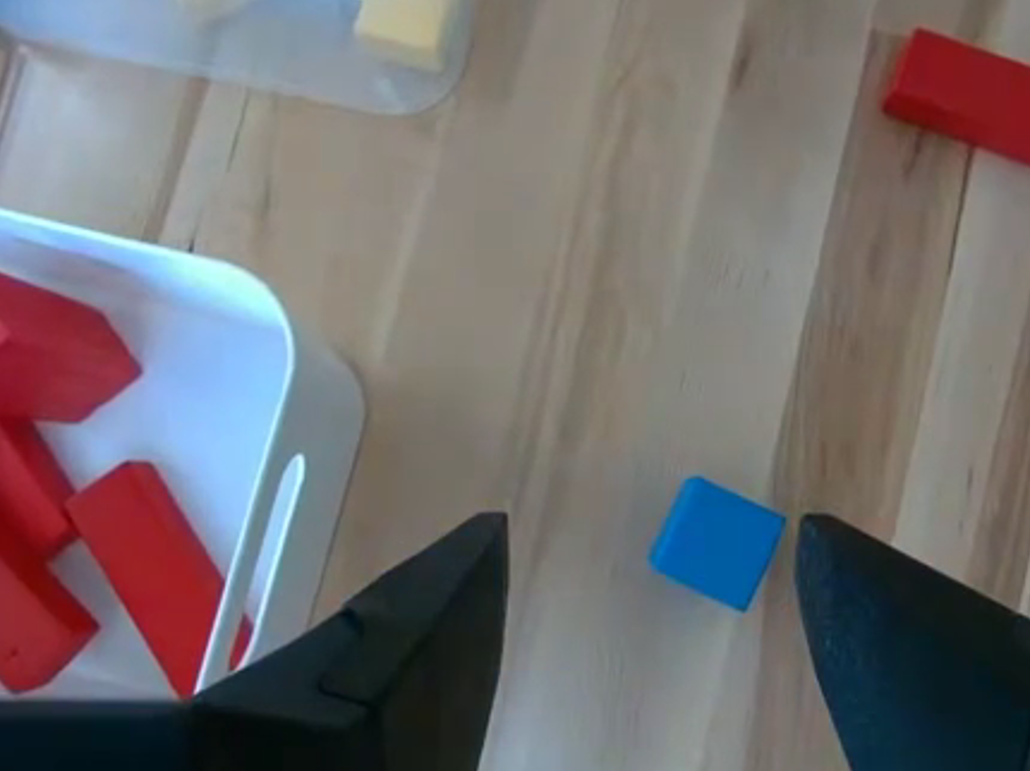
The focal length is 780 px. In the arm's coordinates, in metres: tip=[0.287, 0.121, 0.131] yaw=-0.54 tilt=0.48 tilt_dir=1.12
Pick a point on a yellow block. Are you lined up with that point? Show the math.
Yellow block: at (406, 20)
Going straight down, the gripper lands at: (648, 533)
Gap right in the image ≈ -0.080 m
Gap up in the image ≈ 0.170 m
Image right, in the arm's axes = (cos(yaw), sin(yaw)) = (cos(-0.54), sin(-0.54)) = (0.858, -0.514)
Image up, in the arm's axes = (-sin(yaw), cos(yaw)) = (0.514, 0.858)
Move = gap right × image right + gap up × image up = -0.080 × (0.858, -0.514) + 0.170 × (0.514, 0.858) = (0.019, 0.187) m
Goal = tip + move = (0.287, 0.121) + (0.019, 0.187) = (0.306, 0.308) m
Distance to move = √(0.019² + 0.187²) = 0.188 m
Lined up (within 0.02 m)? 0.188 ≥ 0.02, so no
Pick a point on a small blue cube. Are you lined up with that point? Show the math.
Small blue cube: at (719, 535)
Going straight down, the gripper lands at: (648, 533)
Gap right in the image ≈ 0.020 m
Gap up in the image ≈ 0.000 m
Image right, in the arm's axes = (cos(yaw), sin(yaw)) = (cos(-0.54), sin(-0.54)) = (0.858, -0.514)
Image up, in the arm's axes = (-sin(yaw), cos(yaw)) = (0.514, 0.858)
Move = gap right × image right + gap up × image up = 0.020 × (0.858, -0.514) + 0.000 × (0.514, 0.858) = (0.017, -0.010) m
Goal = tip + move = (0.287, 0.121) + (0.017, -0.010) = (0.304, 0.111) m
Distance to move = √(0.017² + (-0.010)²) = 0.01972 m
Lined up (within 0.02 m)? 0.01972 < 0.02, so yes
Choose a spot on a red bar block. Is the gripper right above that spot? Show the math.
Red bar block: at (128, 518)
Going straight down, the gripper lands at: (648, 533)
Gap right in the image ≈ -0.165 m
Gap up in the image ≈ 0.005 m
Image right, in the arm's axes = (cos(yaw), sin(yaw)) = (cos(-0.54), sin(-0.54)) = (0.858, -0.514)
Image up, in the arm's axes = (-sin(yaw), cos(yaw)) = (0.514, 0.858)
Move = gap right × image right + gap up × image up = -0.165 × (0.858, -0.514) + 0.005 × (0.514, 0.858) = (-0.139, 0.089) m
Goal = tip + move = (0.287, 0.121) + (-0.139, 0.089) = (0.148, 0.210) m
Distance to move = √((-0.139)² + 0.089²) = 0.165 m
Lined up (within 0.02 m)? 0.165 ≥ 0.02, so no
